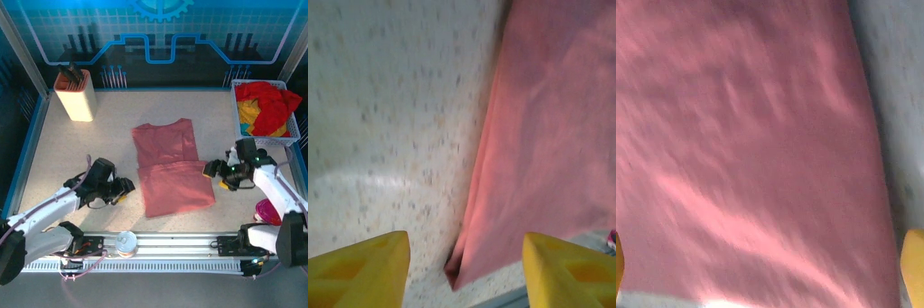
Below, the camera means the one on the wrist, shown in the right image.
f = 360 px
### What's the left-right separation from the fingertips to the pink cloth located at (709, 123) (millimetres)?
Looks like 25 millimetres left.

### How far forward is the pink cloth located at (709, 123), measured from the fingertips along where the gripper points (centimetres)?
9.0 centimetres ahead.

